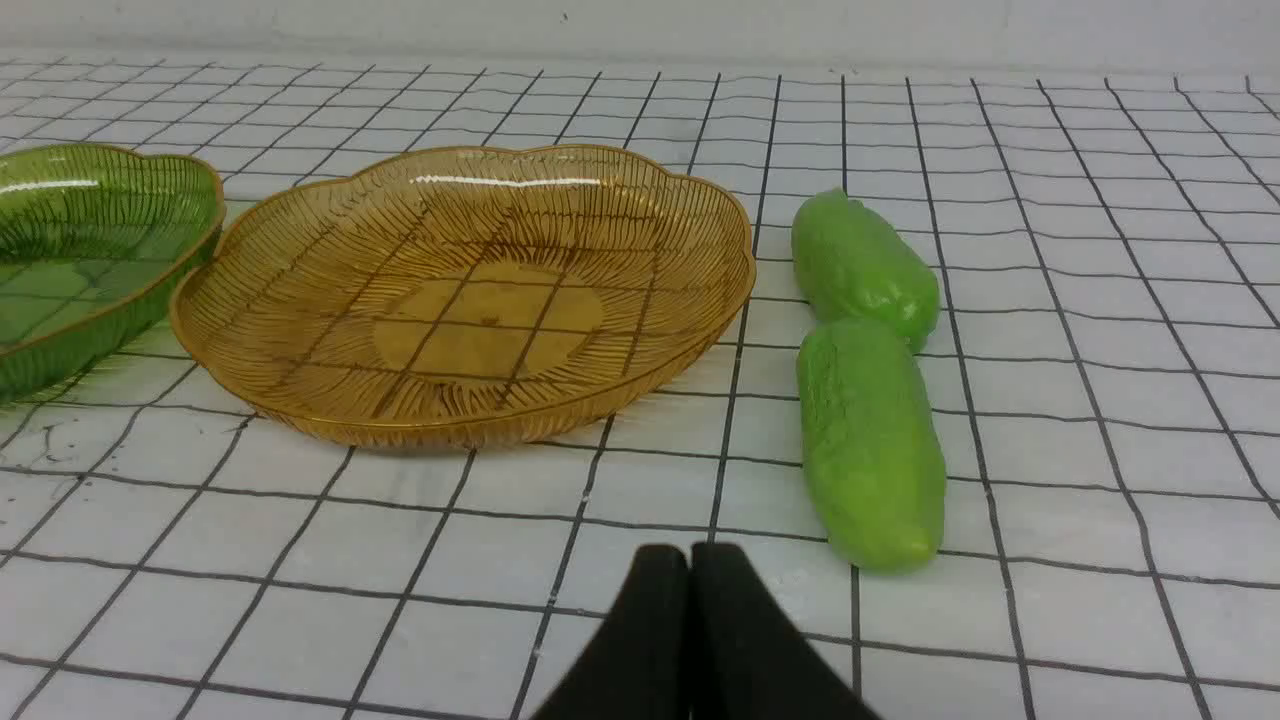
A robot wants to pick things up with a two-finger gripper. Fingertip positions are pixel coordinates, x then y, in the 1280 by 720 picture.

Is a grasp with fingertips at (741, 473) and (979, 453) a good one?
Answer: Yes

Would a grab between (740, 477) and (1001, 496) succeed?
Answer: Yes

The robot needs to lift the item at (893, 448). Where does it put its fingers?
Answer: [[769, 459], [960, 468]]

